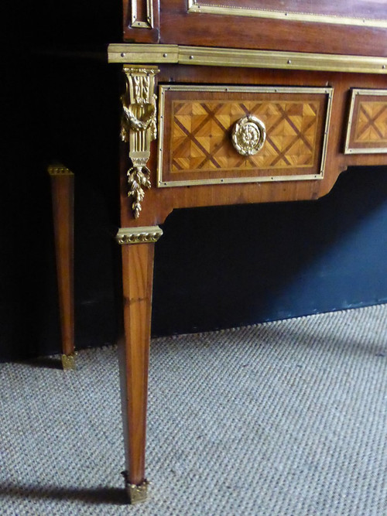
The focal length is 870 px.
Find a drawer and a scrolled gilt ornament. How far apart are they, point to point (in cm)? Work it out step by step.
Drawer: pixel (241, 134), depth ≈ 140.8 cm
Scrolled gilt ornament: pixel (139, 128), depth ≈ 132.4 cm
Difference in the image plane ≈ 15.8 cm
Depth difference = 140.8 - 132.4 = 8.4 cm
Total distance = √(difference in the image plane² + depth difference²) = √(15.8² + 8.4²) = 17.9 cm
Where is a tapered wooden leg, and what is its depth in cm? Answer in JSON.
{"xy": [136, 351], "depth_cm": 147.3}
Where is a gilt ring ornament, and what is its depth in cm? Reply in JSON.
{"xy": [248, 135], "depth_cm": 141.3}
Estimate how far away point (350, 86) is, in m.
1.47
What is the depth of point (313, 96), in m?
1.45
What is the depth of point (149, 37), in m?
1.29
